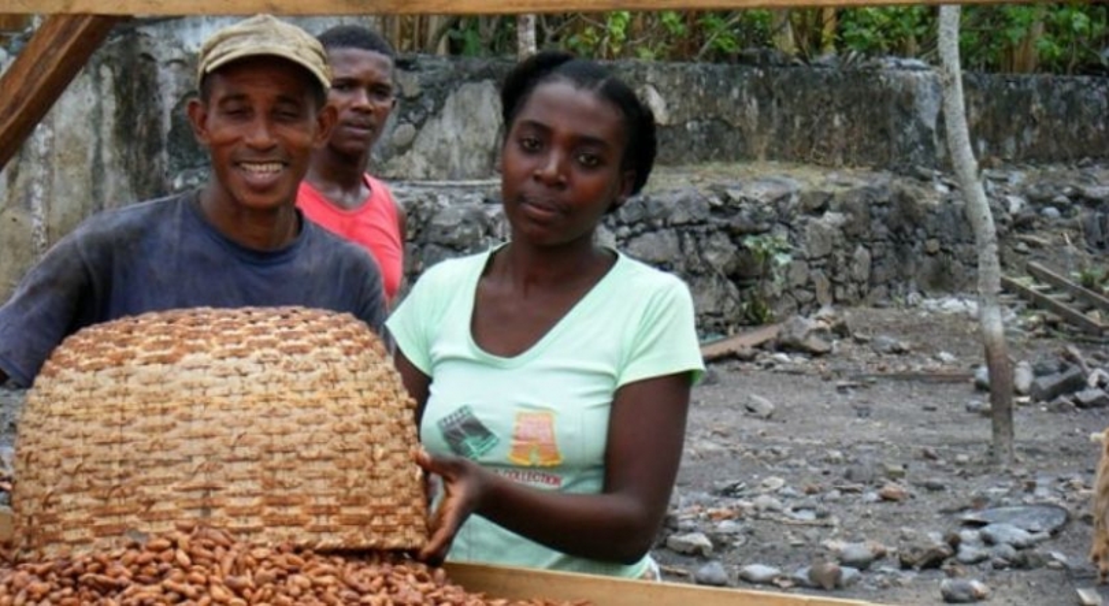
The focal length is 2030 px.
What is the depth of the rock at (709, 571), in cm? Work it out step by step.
Edge pixels: (693, 573), (728, 573)
Actual size ≈ 10.9 cm
Size in pixels = 728 - 693 = 35 px
Distance from the camera = focal length × actual size / size in pixels = 2030 × 10.9 / 35 = 632.2 cm
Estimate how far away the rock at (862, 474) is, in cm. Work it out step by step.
Edge pixels: (844, 473), (877, 475)
Actual size ≈ 12.9 cm
Size in pixels = √((877 - 844)² + (475 - 473)²) = 33 px
Distance from the camera = focal length × actual size / size in pixels = 2030 × 12.9 / 33 = 793.5 cm
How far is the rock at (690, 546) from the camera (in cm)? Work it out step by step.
Edge pixels: (665, 540), (713, 546)
Actual size ≈ 15.7 cm
Size in pixels = √((713 - 665)² + (546 - 540)²) = 48 px
Distance from the camera = focal length × actual size / size in pixels = 2030 × 15.7 / 48 = 664.0 cm
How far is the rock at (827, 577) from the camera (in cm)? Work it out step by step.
Edge pixels: (807, 575), (842, 575)
Actual size ≈ 10.6 cm
Size in pixels = 842 - 807 = 35 px
Distance from the camera = focal length × actual size / size in pixels = 2030 × 10.6 / 35 = 614.8 cm
